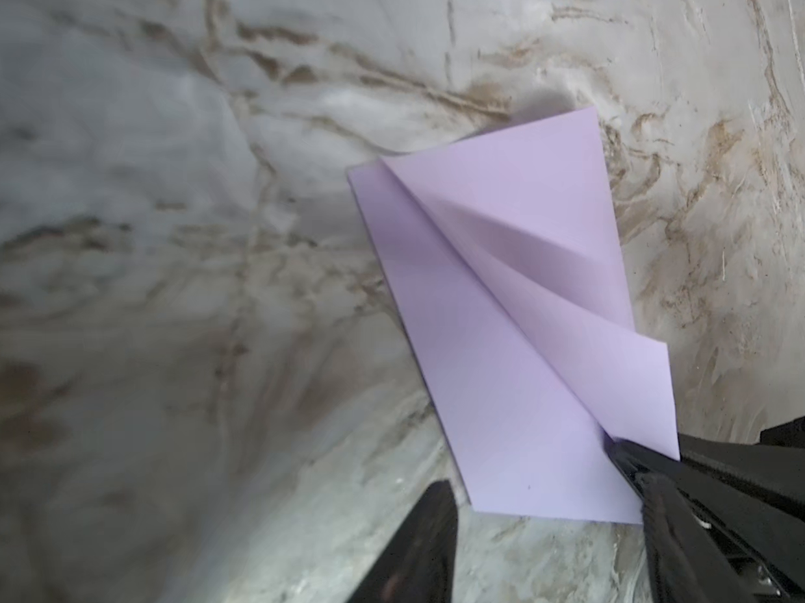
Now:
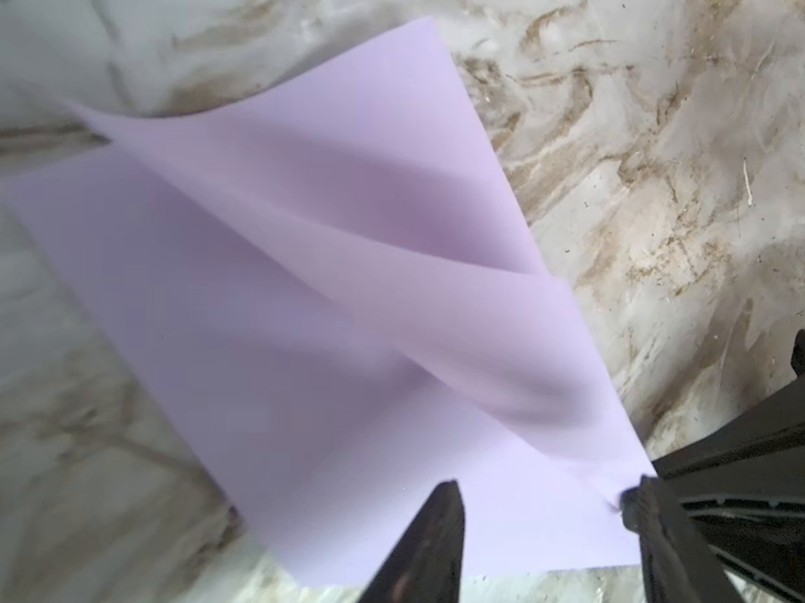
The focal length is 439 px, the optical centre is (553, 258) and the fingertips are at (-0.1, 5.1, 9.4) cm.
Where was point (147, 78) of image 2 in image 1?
[461, 70]
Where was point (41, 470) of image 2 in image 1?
[344, 314]
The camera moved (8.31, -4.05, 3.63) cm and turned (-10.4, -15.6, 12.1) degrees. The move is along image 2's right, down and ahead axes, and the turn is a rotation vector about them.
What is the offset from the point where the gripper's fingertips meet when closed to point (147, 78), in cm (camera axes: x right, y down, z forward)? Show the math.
Same point in image 1: (461, 70)
Lens distortion: small
With the camera's turn undone = (461, 70) rotated by (10.4, 15.6, -12.1) degrees = (530, -12)
Shift in x = 530 - 147 = 383 px
Pixels from centre = 530 - 553 = -23 px
Depth = (focal length * move right - pixels from centre * move ahead) / shift = (439 * 8.31 - (-23) * 3.63) / 383 = (3648.09 - (-83.49)) / 383 = 3731.58 / 383 = 9.7 cm
Right of the camera: about -9.0 cm
Down from the camera: about -3.8 cm
Offset = (right, down, depth) - fingertips = (-9.0, -3.8, 9.7) - (-0.1, 5.1, 9.4) = (-8.9, -8.9, 0.3) cm
If I closed now, would that point be between the fingertips? no
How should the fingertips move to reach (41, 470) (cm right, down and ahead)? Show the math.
Same point in image 1: (344, 314)
Lens distortion: small
With the camera's turn undone = (344, 314) rotated by (10.4, 15.6, -12.1) degrees = (484, 259)
Shift in x = 484 - 41 = 443 px
Pixels from centre = 484 - 553 = -69 px
Depth = (focal length * move right - pixels from centre * move ahead) / shift = (439 * 8.31 - (-69) * 3.63) / 443 = (3648.09 - (-250.47)) / 443 = 3898.56 / 443 = 8.8 cm
Right of the camera: about -10.3 cm
Down from the camera: about 4.0 cm
Offset = (right, down, depth) - fingertips = (-10.3, 4.0, 8.8) - (-0.1, 5.1, 9.4) = (-10.2, -1.1, -0.6) cm
If I closed now, would that point be between the fingertips? no
